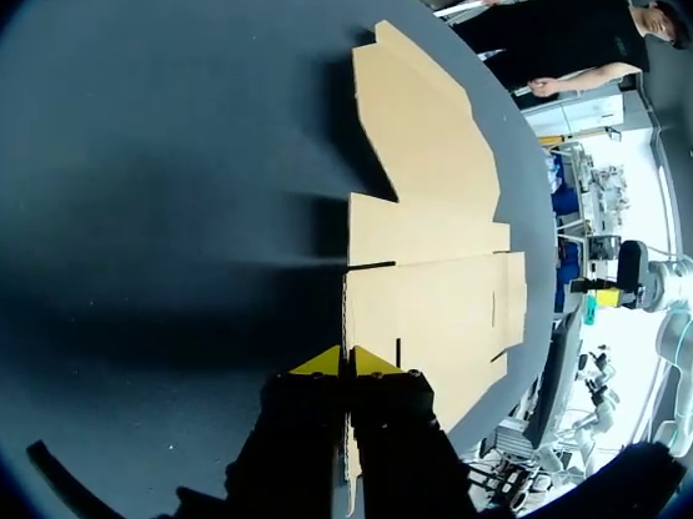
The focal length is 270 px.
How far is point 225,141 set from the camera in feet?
0.378

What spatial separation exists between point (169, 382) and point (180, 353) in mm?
17

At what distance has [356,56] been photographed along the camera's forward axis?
0.148 metres

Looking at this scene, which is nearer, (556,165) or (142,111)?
(142,111)

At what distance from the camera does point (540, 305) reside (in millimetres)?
441

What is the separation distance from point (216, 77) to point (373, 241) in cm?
13.4

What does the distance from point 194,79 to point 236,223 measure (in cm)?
8.9

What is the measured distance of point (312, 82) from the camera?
14.5 centimetres

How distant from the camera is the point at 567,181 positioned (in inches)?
116.43

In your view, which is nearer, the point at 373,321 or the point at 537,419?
the point at 373,321

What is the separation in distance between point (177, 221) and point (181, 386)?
79 millimetres

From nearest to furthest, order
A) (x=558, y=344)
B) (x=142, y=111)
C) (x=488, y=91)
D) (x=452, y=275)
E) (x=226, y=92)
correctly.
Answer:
(x=142, y=111), (x=226, y=92), (x=452, y=275), (x=488, y=91), (x=558, y=344)

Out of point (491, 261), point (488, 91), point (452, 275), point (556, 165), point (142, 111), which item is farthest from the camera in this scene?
point (556, 165)

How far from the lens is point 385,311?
15.3 cm

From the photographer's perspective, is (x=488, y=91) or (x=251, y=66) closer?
(x=251, y=66)

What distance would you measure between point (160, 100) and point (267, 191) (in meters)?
0.082

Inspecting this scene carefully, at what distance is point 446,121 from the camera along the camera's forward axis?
206 mm

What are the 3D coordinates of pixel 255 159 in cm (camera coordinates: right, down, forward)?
(-4.8, -5.2, 12.5)

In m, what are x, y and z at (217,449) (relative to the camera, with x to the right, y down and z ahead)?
(-0.071, 0.105, 0.104)

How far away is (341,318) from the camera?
0.149m

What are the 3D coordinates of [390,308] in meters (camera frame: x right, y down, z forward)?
(0.026, 0.030, 0.156)

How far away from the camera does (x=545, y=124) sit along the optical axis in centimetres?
268.7
